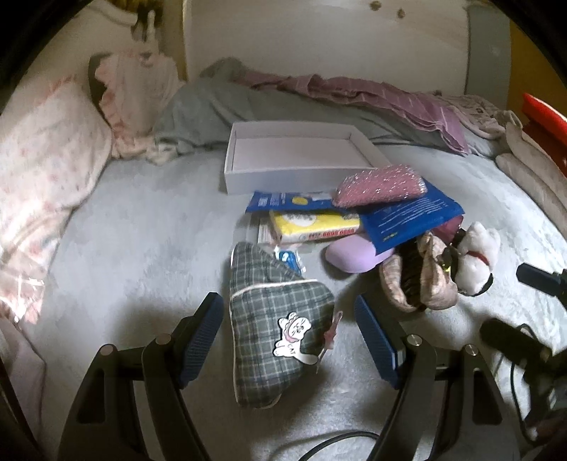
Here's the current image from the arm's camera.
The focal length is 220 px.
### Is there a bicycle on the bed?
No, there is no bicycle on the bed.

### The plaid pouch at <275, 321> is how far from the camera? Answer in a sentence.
The camera is 134 mm from the plaid pouch at <275, 321>.

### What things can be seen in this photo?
There is a bed with pillows and bunched-up blankets, a white tray, a dark plaid item with a white cartoon figure on it, a yellow packet, a small purple item, a blue item, and some soft plush-like items, with black gripper fingers in front.

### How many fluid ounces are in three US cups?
There are 24 US fluid ounces in three US cups.

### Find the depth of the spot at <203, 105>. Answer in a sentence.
It's about 383 mm away.

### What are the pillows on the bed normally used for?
Pillows are normally used to support the head while resting or sleeping.

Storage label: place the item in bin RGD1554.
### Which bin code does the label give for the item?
Bin RGD1554

